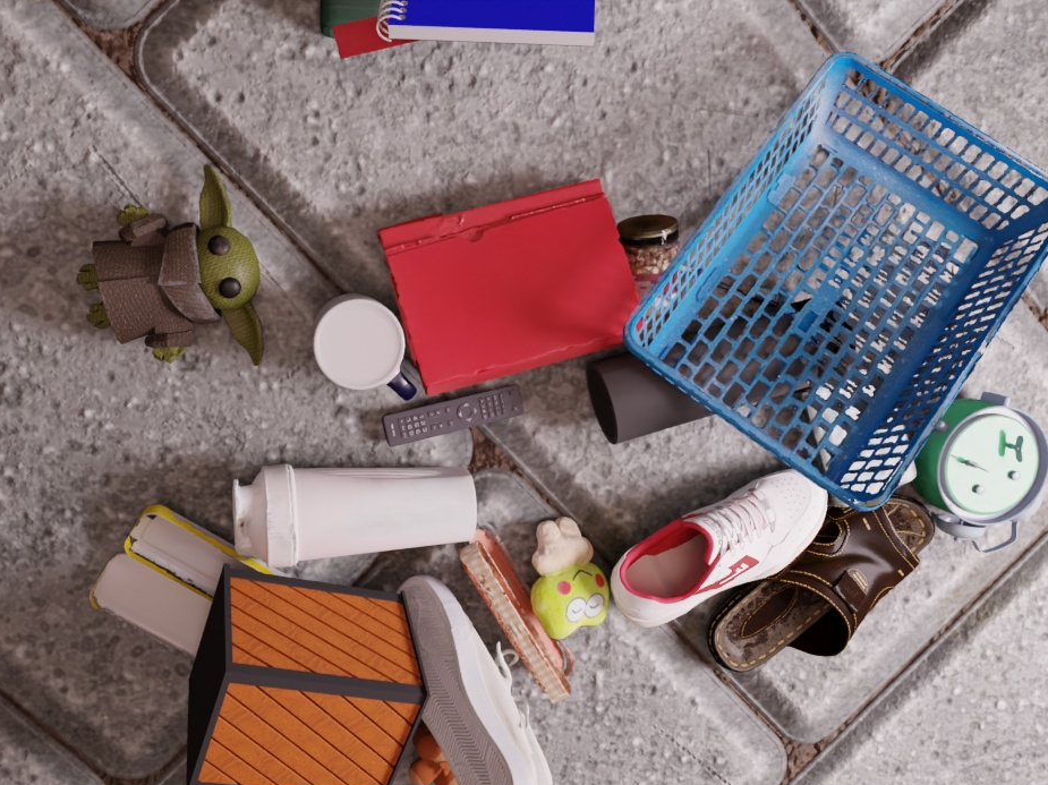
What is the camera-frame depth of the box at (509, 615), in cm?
101.8
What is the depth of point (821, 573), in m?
1.02
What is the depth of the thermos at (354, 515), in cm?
96.8
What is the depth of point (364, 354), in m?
0.90
